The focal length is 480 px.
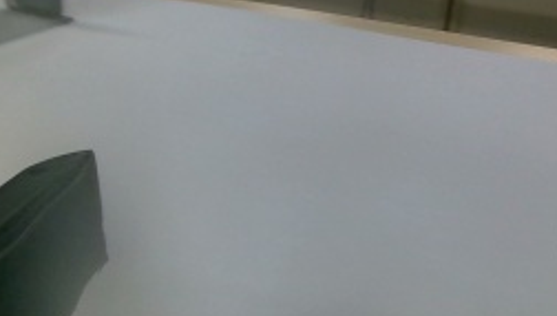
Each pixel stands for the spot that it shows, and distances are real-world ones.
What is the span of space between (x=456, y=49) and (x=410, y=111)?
0.482 ft

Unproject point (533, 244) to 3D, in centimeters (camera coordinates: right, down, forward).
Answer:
(11.8, 4.0, 22.1)

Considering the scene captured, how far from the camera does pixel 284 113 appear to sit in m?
0.332

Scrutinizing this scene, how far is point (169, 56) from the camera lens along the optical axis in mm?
423

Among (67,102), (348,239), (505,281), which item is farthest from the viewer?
(67,102)

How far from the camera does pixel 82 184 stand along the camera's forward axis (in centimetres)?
8.2

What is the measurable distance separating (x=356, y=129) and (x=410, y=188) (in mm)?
68

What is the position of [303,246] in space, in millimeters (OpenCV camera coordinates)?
(12, 40, 223)

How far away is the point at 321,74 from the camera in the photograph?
0.389 m

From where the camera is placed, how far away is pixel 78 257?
0.082 m

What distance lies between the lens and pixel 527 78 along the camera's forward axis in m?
0.382

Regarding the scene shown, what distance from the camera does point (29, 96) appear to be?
0.355 metres

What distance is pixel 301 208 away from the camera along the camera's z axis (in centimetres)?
24.5

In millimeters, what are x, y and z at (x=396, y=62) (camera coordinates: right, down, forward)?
(103, -83, 411)

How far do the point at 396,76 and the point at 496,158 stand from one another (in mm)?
128

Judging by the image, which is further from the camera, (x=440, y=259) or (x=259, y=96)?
(x=259, y=96)

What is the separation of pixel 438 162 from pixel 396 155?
0.024 meters

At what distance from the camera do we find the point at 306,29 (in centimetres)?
48.7

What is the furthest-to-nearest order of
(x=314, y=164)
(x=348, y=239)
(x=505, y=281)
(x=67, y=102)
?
(x=67, y=102) > (x=314, y=164) > (x=348, y=239) > (x=505, y=281)

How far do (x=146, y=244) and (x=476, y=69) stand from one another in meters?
0.308

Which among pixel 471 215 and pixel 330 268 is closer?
pixel 330 268

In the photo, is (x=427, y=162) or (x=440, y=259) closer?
(x=440, y=259)

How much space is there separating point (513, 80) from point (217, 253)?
0.941 feet
